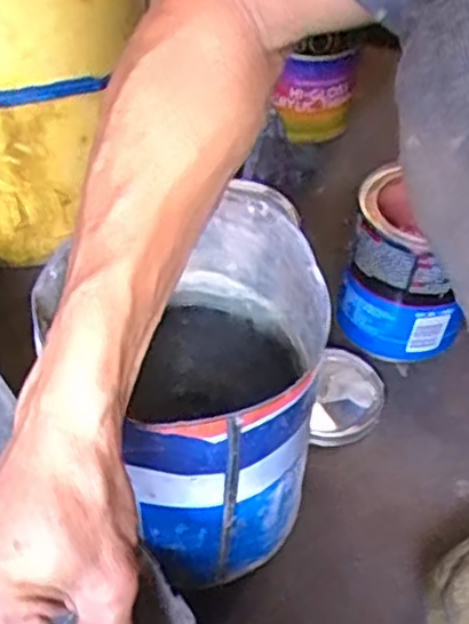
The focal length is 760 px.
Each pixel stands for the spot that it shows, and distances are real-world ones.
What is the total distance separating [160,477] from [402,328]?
0.29 metres

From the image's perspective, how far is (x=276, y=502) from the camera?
0.45 m

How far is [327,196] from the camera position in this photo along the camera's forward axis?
0.81 meters

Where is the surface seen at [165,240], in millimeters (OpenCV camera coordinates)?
(-31, -29, 335)

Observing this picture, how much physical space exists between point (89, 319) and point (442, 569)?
30.2 centimetres

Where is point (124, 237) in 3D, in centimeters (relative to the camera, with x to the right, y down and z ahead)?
(-4.7, -3.0, 32.0)

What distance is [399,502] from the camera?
21.41 inches

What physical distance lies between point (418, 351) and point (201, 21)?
0.36 meters

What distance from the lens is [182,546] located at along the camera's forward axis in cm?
44.3

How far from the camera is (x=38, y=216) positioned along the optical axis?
0.66 metres

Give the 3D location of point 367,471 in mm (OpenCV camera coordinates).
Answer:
(96, 118, 560)

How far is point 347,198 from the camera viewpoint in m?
0.82

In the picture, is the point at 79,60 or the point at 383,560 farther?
the point at 79,60

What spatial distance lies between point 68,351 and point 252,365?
0.773 feet

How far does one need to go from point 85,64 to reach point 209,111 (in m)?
0.30

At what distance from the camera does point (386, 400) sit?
1.994ft

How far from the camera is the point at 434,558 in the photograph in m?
0.52

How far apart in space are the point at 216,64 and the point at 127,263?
0.10m

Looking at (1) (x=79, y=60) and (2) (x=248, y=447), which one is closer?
(2) (x=248, y=447)

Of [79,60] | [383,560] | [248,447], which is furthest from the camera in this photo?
[79,60]

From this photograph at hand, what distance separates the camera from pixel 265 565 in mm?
502

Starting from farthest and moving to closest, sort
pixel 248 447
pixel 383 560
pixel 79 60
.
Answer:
pixel 79 60 > pixel 383 560 > pixel 248 447
